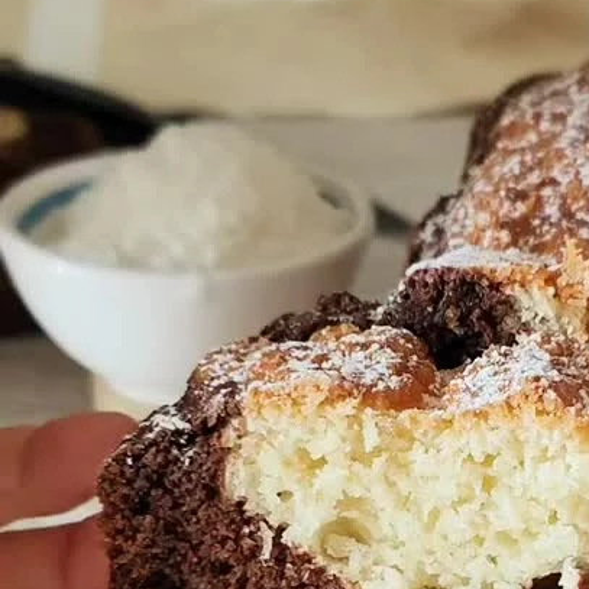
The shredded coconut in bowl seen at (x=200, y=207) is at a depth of 523mm.
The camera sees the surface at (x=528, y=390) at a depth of 348mm.
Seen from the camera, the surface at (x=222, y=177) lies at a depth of 531mm.
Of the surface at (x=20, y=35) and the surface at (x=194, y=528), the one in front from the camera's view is the surface at (x=194, y=528).
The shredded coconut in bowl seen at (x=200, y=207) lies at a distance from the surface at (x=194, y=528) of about 175mm.
